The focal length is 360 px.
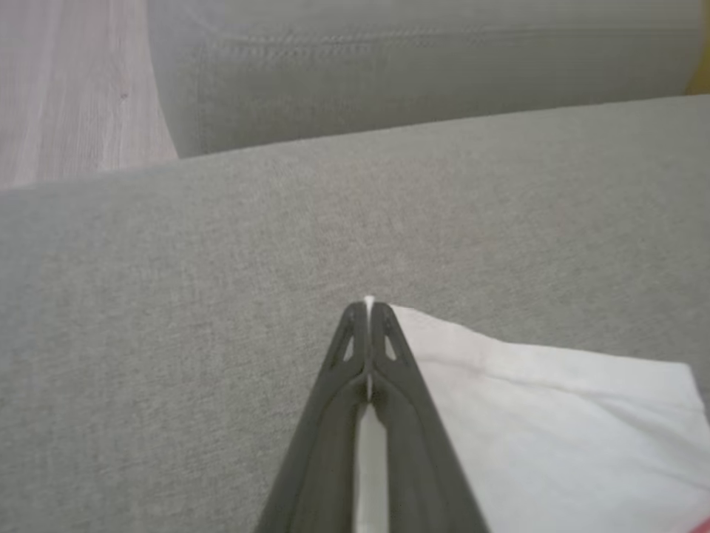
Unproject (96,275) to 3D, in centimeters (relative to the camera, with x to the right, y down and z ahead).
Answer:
(-10.3, 0.3, 14.5)

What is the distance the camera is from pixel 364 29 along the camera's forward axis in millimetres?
267

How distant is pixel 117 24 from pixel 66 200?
78.4 cm

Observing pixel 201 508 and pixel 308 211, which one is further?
pixel 308 211

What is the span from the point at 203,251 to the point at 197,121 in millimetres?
185

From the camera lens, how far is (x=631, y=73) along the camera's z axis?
34.5 centimetres

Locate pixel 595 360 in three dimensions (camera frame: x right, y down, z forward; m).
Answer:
(0.093, 0.036, 0.133)

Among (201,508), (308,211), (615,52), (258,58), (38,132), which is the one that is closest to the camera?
(201,508)

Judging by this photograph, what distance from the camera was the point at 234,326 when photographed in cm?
13.7

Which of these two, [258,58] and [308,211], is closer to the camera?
[308,211]

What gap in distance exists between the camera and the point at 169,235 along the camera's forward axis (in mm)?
156

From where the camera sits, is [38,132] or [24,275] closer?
[24,275]

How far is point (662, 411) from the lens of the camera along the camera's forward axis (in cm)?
12.4

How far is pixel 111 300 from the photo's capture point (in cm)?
14.0

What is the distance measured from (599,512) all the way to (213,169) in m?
0.208

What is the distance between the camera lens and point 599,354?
134mm

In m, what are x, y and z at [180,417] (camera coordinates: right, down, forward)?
(-0.059, 0.051, 0.121)

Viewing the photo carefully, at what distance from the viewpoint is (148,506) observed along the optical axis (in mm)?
109

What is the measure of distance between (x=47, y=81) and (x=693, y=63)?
96.9 centimetres

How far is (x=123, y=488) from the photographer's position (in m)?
0.111

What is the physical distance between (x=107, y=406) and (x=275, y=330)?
62 mm

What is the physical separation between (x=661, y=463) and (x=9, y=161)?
33.14 inches

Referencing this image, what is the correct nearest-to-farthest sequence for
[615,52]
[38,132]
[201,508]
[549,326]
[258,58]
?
[201,508] < [549,326] < [258,58] < [615,52] < [38,132]
